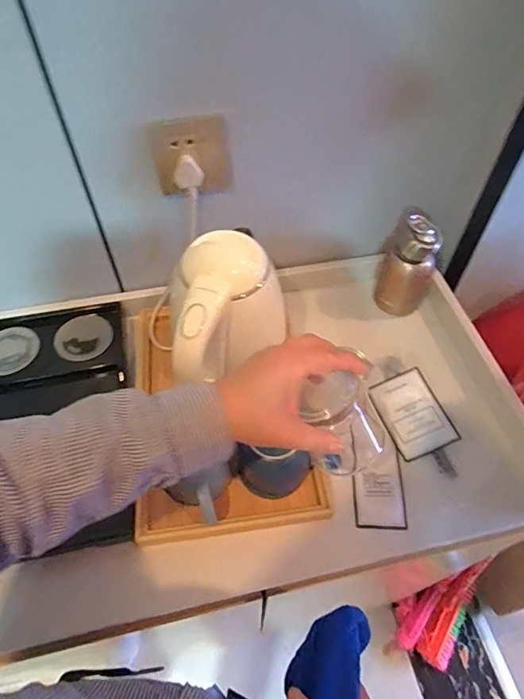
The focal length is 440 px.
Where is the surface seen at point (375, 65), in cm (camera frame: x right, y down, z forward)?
(13.1, -32.8, 51.2)

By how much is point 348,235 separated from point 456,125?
0.627 feet

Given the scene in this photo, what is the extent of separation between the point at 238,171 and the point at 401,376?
13.37 inches

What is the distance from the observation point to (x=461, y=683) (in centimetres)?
105.8

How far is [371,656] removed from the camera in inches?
43.15

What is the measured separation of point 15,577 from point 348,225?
1.975 feet

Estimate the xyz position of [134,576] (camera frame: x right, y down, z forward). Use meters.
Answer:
(-0.138, 0.245, 0.478)

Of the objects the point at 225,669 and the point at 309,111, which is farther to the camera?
the point at 225,669

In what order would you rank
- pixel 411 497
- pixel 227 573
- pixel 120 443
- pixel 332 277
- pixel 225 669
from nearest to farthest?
pixel 120 443
pixel 227 573
pixel 411 497
pixel 332 277
pixel 225 669

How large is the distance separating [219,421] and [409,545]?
317mm

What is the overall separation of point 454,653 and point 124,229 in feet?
3.975

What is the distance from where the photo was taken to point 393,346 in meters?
0.669

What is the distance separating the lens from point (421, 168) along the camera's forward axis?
607 millimetres

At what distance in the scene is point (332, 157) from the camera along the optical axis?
577 mm

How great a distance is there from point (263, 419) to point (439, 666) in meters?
1.088

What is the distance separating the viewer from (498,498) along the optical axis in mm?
520

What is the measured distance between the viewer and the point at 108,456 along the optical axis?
0.987 feet

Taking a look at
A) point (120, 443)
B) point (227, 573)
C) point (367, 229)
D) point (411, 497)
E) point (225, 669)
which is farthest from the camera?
point (225, 669)

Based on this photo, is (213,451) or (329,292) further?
(329,292)

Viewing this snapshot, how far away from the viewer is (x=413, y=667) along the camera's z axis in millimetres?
1068

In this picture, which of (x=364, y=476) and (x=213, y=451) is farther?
(x=364, y=476)

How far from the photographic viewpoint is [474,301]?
736 millimetres

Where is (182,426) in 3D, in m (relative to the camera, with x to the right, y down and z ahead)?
(-0.056, 0.054, 0.312)
